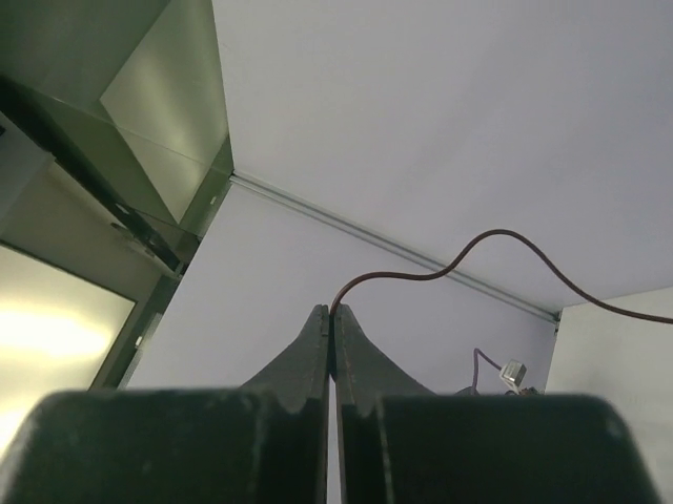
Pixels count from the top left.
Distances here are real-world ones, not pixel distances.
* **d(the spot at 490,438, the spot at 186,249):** 3.72 m
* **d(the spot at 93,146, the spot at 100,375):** 2.34 m
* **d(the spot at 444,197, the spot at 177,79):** 0.97 m
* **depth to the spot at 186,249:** 3.52 m
